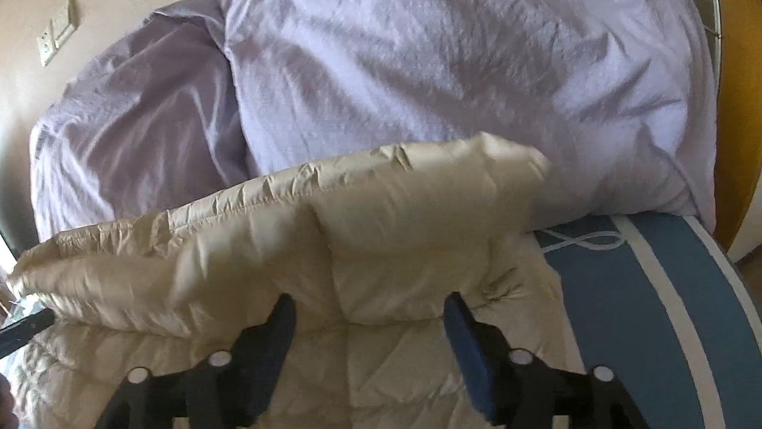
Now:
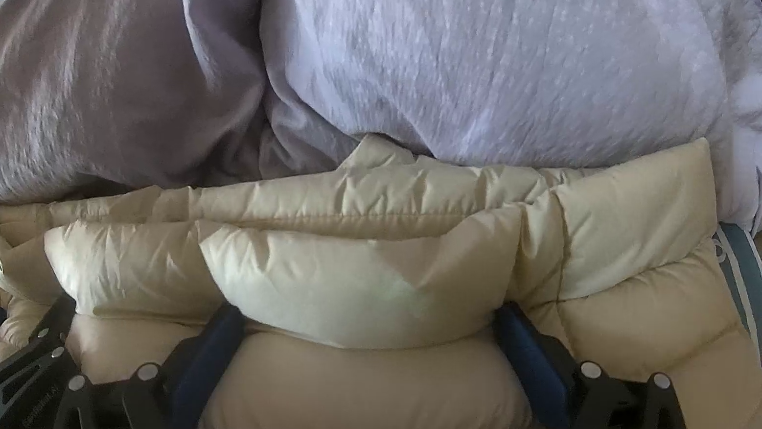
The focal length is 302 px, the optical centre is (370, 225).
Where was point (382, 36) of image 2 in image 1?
[273, 167]
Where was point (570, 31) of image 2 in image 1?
[321, 149]
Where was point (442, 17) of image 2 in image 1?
[284, 158]
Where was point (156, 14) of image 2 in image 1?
[202, 155]
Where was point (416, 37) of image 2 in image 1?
[281, 166]
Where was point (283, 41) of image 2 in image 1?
[251, 169]
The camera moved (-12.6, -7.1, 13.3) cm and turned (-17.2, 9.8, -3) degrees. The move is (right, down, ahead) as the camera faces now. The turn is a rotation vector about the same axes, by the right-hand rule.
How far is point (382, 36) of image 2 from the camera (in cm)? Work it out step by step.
Match in image 1: (273, 167)
Lens distortion: too large to triangulate
Depth ≈ 7.8 cm
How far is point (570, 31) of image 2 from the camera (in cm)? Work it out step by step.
Match in image 1: (321, 149)
Lens distortion: too large to triangulate
Depth ≈ 5.8 cm
